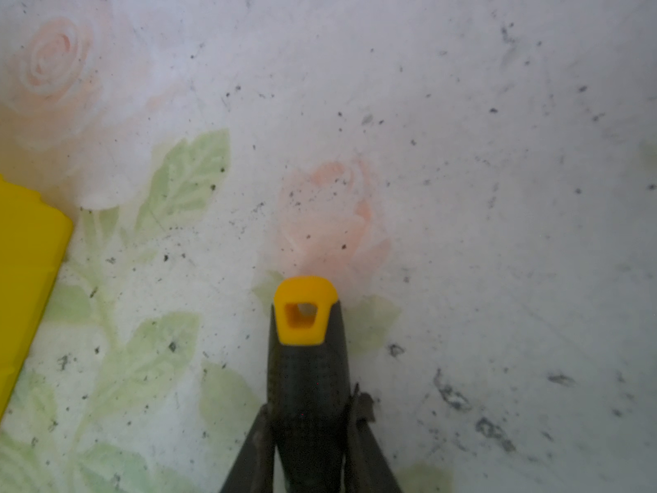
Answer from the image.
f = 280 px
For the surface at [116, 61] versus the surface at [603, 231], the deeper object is the surface at [116, 61].
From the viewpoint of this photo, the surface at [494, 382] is 9.4 centimeters away.
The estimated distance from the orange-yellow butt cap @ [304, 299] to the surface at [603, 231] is 9.9 centimeters.
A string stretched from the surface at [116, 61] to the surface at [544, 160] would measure 17.7 centimeters.
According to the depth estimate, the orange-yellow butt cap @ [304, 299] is 8.6 centimeters from the camera.
